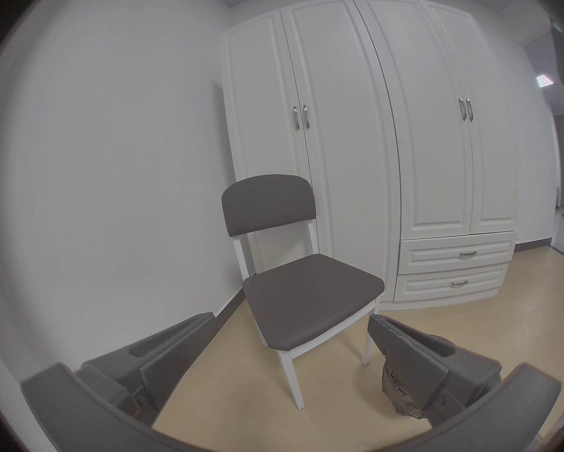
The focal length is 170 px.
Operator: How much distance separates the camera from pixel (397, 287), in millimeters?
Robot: 748mm or so.
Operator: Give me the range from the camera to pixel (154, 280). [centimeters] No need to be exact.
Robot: 60cm or so.
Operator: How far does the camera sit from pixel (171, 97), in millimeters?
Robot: Estimated at 674mm.
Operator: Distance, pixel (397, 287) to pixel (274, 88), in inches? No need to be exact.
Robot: About 47in apart.
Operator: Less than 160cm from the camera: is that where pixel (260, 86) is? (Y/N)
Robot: Y
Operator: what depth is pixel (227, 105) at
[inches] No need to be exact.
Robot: The camera is 31in from pixel (227, 105).
